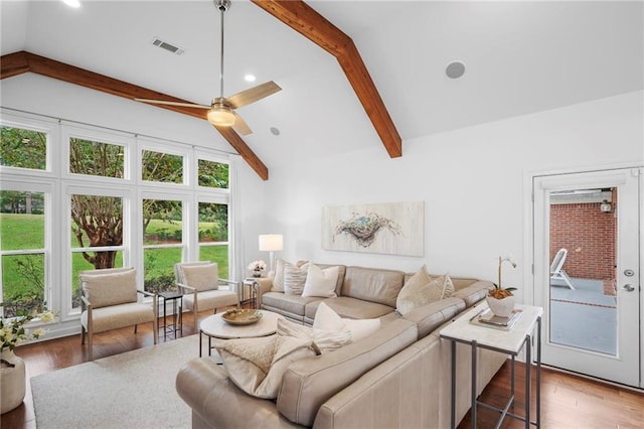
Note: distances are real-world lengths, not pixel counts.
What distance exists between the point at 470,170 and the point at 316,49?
230cm

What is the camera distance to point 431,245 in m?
4.08

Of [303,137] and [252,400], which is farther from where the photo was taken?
[303,137]

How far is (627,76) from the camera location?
274cm

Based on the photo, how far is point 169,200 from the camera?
5.23 meters

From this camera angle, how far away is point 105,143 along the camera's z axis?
4.61 metres

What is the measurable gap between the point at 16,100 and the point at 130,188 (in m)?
1.58

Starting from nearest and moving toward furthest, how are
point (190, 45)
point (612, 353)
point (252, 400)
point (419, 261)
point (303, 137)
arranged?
point (252, 400) → point (612, 353) → point (190, 45) → point (419, 261) → point (303, 137)

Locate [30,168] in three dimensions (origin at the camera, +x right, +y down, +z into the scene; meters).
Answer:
(-3.64, -0.57, 3.94)

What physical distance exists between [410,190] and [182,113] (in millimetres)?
3810

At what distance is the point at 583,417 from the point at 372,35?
3774 mm

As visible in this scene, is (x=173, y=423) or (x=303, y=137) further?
(x=303, y=137)

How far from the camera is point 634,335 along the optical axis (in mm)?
2824

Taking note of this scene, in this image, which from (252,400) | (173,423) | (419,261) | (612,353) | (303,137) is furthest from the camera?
(303,137)

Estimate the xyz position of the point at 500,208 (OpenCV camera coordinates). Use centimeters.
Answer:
(201, -6, 354)

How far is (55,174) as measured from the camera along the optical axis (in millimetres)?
4070

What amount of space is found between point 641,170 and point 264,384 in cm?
358

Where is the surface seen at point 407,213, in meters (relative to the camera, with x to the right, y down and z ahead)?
(1.16, -0.01, 4.30)

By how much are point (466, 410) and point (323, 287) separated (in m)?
2.34

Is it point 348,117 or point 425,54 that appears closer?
point 425,54

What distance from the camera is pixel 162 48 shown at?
362cm

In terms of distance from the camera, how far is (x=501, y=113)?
3465mm

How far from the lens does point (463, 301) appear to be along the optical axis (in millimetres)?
2654
